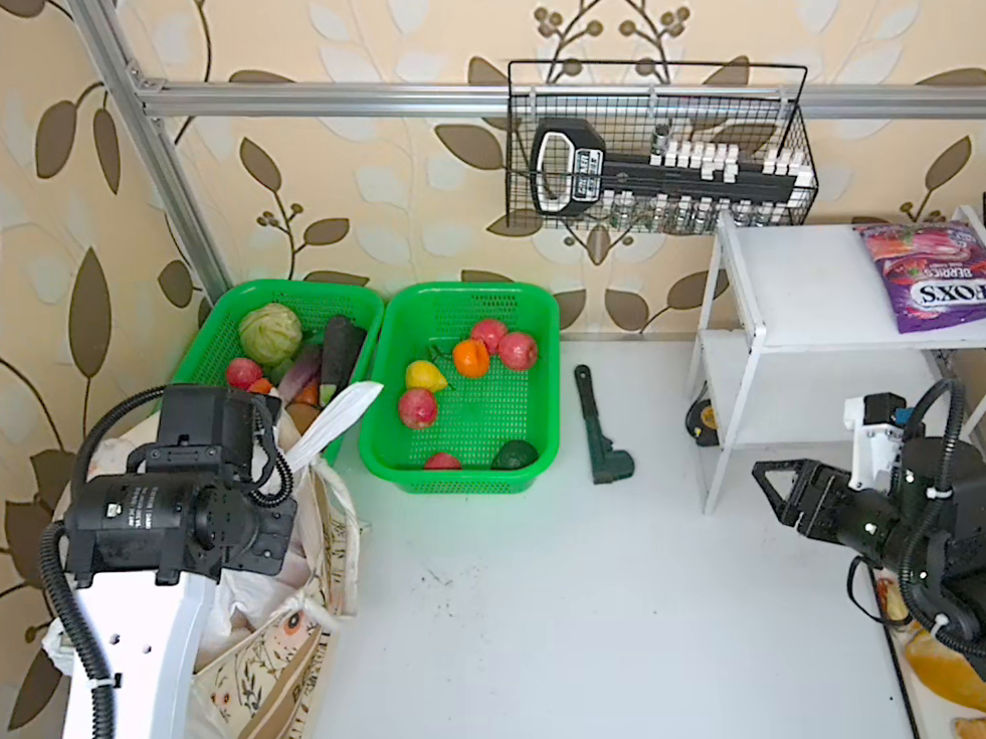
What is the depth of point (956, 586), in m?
0.556
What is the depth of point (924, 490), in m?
0.560
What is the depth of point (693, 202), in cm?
88.4
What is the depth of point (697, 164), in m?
0.836
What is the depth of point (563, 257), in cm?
114.1
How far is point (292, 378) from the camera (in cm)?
107.9
